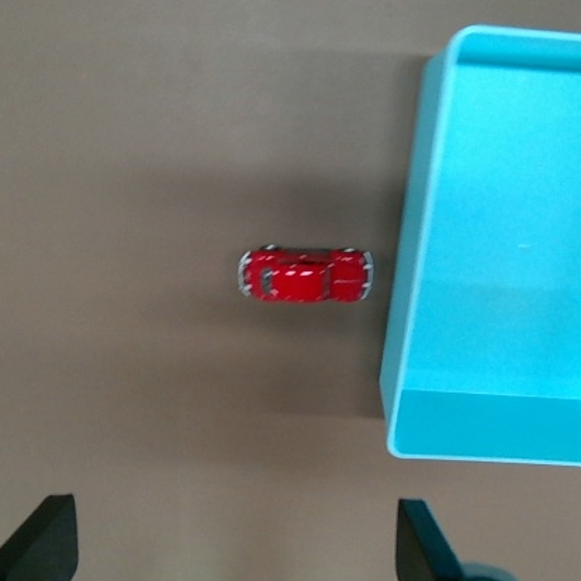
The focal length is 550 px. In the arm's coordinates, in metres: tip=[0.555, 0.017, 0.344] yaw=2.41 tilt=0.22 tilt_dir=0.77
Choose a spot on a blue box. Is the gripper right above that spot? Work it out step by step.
Blue box: at (557, 305)
Going straight down, the gripper lands at: (266, 257)
Offset right in the picture ≈ 0.271 m
Offset up in the picture ≈ -0.054 m
Picture right, in the arm's axes = (cos(yaw), sin(yaw)) = (cos(2.41), sin(2.41)) = (-0.744, 0.668)
Picture up, in the arm's axes = (-sin(yaw), cos(yaw)) = (-0.668, -0.744)
Move = offset right * picture right + offset up * picture up = 0.271 * (-0.744, 0.668) + (-0.054) * (-0.668, -0.744) = (-0.166, 0.221) m
Goal = tip + move = (0.555, 0.017) + (-0.166, 0.221) = (0.389, 0.238) m
Length of the move = sqrt((-0.166)^2 + 0.221^2) = 0.276 m
Lined up (within 0.02 m)? 0.276 >= 0.02, so no
